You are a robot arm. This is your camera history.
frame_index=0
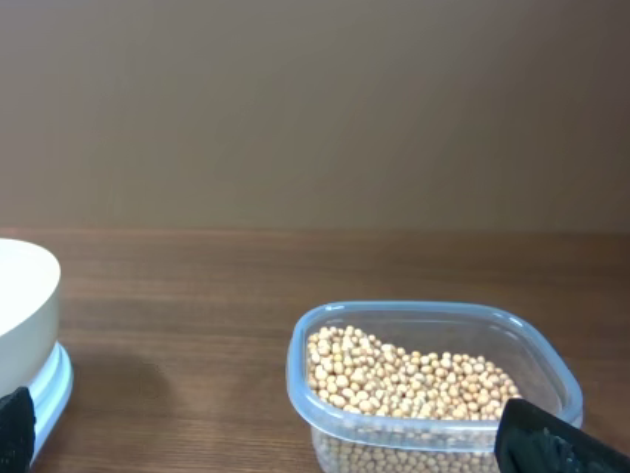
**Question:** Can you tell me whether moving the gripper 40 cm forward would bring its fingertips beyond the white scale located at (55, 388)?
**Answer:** yes

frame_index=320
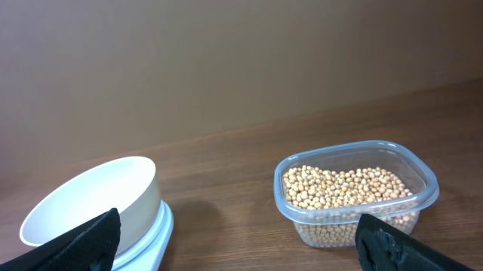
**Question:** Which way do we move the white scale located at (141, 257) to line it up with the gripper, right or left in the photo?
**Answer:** right

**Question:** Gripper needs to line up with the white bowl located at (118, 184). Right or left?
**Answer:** left

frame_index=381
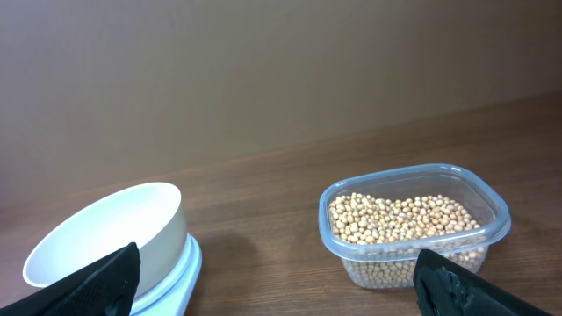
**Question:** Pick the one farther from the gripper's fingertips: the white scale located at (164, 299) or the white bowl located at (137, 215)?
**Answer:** the white bowl

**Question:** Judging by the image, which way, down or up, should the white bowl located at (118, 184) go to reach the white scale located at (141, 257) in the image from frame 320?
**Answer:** down

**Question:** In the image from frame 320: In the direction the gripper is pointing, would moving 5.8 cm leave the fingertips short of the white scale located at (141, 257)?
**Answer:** yes

